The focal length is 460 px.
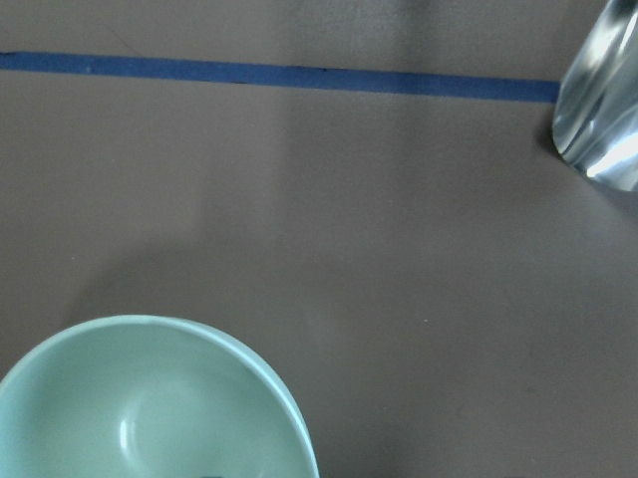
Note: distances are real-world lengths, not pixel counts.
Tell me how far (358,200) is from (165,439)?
0.15m

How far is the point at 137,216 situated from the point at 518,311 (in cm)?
19.2

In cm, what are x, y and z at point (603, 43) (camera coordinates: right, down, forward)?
(12.3, -8.4, 19.8)

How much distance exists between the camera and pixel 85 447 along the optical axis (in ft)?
0.68

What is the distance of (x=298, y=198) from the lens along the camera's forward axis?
225mm

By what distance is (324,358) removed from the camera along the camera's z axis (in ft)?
0.74

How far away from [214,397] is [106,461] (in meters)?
0.06

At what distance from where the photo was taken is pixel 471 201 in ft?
0.72

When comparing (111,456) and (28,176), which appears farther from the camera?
(28,176)

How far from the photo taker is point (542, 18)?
0.21 meters

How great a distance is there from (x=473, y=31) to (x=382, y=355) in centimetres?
16.1

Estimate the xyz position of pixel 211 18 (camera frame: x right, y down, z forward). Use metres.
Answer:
(-0.053, -0.108, 0.226)

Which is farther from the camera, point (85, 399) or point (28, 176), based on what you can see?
point (28, 176)

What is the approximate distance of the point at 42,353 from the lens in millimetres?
186

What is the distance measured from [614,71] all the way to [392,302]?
0.14 metres

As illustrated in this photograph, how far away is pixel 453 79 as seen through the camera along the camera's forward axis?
0.717 feet

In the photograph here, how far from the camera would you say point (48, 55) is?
0.23 meters

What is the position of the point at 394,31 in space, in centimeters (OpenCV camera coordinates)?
(3.6, -9.9, 22.0)

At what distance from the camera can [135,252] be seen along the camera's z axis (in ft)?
0.76

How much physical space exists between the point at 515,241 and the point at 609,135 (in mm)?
61
